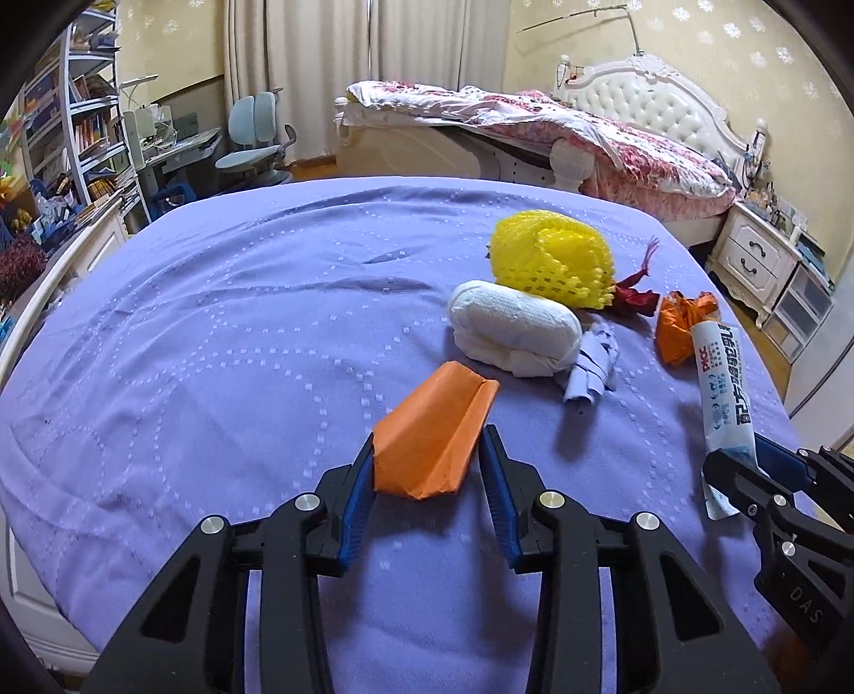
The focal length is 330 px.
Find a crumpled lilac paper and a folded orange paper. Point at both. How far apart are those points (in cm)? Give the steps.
Crumpled lilac paper: pixel (590, 363), depth ≈ 13.9 cm
Folded orange paper: pixel (433, 427), depth ≈ 11.2 cm
Difference across the image ≈ 7.7 cm
Depth difference = 13.9 - 11.2 = 2.7 cm
Straight-line distance = sqrt(difference across the image^2 + depth difference^2) = sqrt(7.7^2 + 2.7^2) = 8.2 cm
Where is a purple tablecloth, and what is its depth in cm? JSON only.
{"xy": [213, 347], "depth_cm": 16.8}
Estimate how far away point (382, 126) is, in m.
1.128
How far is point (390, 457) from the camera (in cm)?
10.3
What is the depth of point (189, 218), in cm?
32.9
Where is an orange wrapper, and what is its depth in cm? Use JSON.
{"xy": [675, 326], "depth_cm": 15.6}
